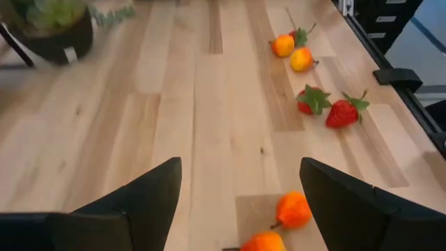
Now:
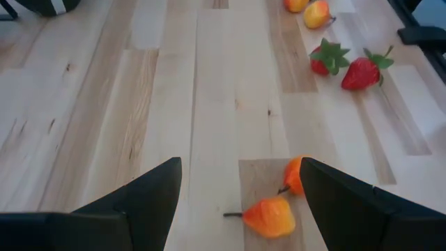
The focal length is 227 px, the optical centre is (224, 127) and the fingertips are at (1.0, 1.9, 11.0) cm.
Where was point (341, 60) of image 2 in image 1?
[324, 102]
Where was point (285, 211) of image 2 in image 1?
[278, 245]
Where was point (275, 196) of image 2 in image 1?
[268, 230]
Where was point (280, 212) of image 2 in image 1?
[274, 246]
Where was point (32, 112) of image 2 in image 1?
[44, 155]
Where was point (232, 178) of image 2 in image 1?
[229, 214]
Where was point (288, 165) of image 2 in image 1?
[280, 201]
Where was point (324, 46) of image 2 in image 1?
[308, 90]
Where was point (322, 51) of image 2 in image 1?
[306, 94]
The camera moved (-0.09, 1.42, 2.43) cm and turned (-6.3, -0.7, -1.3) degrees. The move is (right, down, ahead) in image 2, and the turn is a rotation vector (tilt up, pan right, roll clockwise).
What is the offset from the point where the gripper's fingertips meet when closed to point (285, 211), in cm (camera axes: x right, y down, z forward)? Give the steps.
Same point in image 1: (278, 245)
Lens distortion: small
Corrected for the turn = (278, 245) rotated by (6.3, 0.7, 1.3) degrees = (276, 216)
Shift in x = 276 - 285 = -9 px, too small to triangulate
Depth by eye ≈ 15.5 cm
Right of the camera = (x - centre x) * depth / focal length = (285 - 224) * 15.5 / 227 = 4.2 cm
Down from the camera = (y - centre y) * depth / focal length = (211 - 127) * 15.5 / 227 = 5.7 cm
Offset = (right, down, depth) - fingertips = (4.2, 5.7, 15.5) - (1.0, 1.9, 11.0) = (3.2, 3.8, 4.5) cm
Between the fingers? no
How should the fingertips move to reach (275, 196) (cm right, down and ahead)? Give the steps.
Same point in image 1: (268, 230)
Lens distortion: small
Corrected for the turn = (268, 230) rotated by (6.3, 0.7, 1.3) degrees = (267, 202)
Shift in x = 267 - 275 = -8 px, too small to triangulate
Depth by eye ≈ 18.5 cm
Right of the camera = (x - centre x) * depth / focal length = (275 - 224) * 18.5 / 227 = 4.2 cm
Down from the camera = (y - centre y) * depth / focal length = (196 - 127) * 18.5 / 227 = 5.6 cm
Offset = (right, down, depth) - fingertips = (4.2, 5.6, 18.5) - (1.0, 1.9, 11.0) = (3.2, 3.7, 7.5) cm
Between the fingers? no
